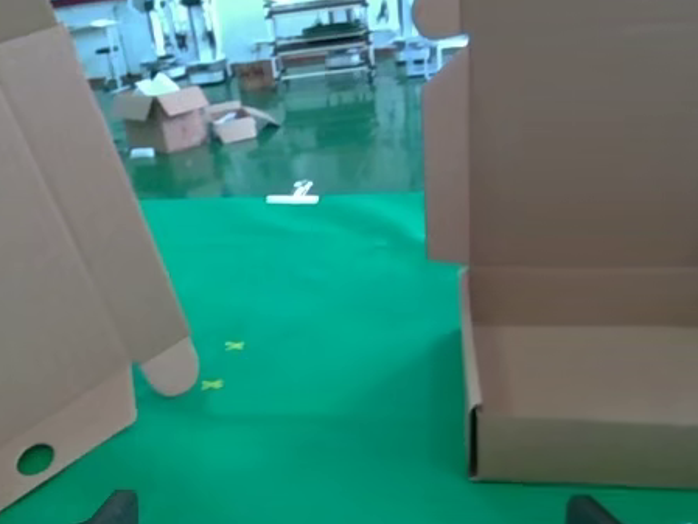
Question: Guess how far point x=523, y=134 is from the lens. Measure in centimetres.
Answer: 41.0 cm

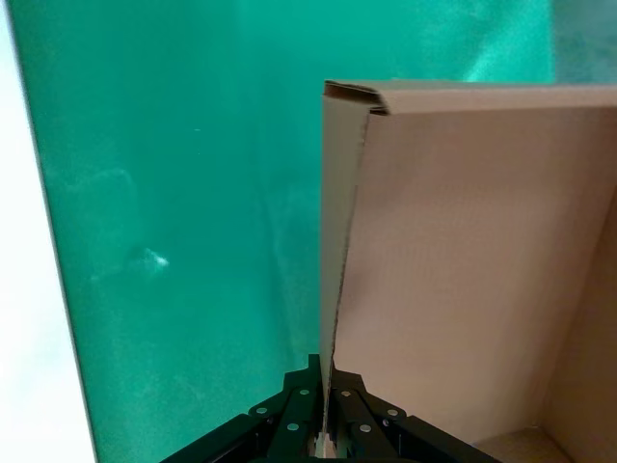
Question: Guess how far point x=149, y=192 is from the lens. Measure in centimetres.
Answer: 23.5 cm

